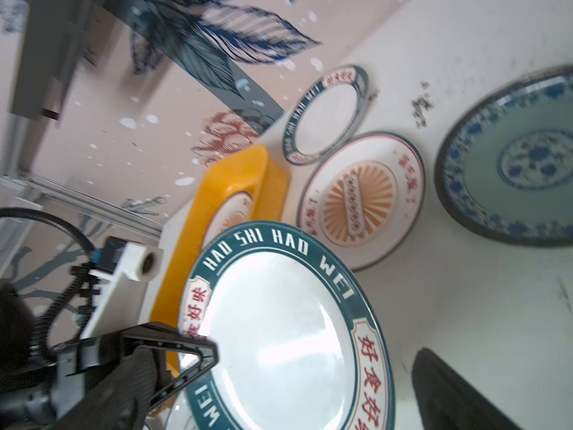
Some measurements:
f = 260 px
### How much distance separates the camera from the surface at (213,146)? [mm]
672 mm

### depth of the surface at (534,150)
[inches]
8.9 in

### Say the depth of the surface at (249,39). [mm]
486 mm

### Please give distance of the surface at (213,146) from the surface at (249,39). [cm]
26.2 cm

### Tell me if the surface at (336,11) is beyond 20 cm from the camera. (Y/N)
Y

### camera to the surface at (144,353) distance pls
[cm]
9.0 cm

